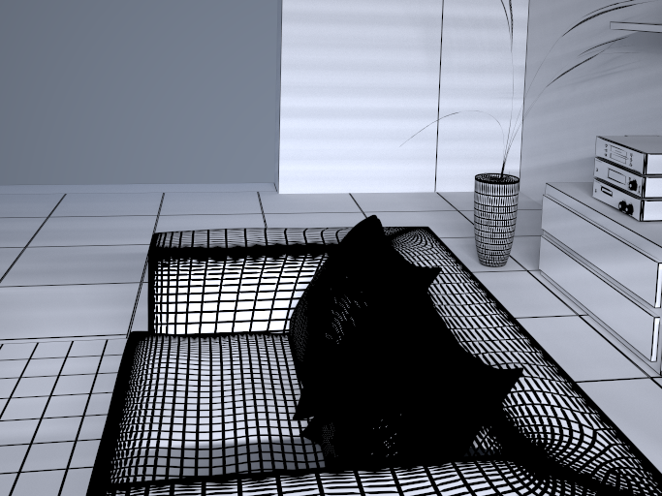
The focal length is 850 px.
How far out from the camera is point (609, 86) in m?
4.46

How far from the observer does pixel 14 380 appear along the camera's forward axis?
297 centimetres

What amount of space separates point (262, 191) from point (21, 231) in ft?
5.26

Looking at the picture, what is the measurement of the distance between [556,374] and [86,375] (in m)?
1.80

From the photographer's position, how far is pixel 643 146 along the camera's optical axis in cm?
336

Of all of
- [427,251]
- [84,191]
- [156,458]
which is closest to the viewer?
[156,458]

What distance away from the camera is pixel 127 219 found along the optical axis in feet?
16.3

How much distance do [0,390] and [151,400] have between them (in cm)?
98

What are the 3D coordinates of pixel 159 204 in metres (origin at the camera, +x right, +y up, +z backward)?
(-1.05, 0.27, -5.33)

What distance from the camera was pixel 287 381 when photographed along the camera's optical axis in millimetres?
2297

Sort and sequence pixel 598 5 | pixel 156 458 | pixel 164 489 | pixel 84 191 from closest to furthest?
1. pixel 164 489
2. pixel 156 458
3. pixel 598 5
4. pixel 84 191

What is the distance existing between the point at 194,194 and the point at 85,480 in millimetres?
3356

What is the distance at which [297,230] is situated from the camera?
2.71 m

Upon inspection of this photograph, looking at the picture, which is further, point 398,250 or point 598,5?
point 598,5

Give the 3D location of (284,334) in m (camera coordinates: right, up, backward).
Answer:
(-0.13, -0.25, -2.59)

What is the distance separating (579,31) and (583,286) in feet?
6.21

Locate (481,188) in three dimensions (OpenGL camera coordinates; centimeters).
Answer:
(72, 28, -408)

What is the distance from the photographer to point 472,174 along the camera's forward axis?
582 cm

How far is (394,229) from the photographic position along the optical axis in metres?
2.76

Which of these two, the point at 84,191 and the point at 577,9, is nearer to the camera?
the point at 577,9

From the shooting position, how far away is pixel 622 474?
4.53 ft

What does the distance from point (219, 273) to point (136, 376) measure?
395 millimetres

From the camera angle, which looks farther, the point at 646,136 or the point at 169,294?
the point at 646,136
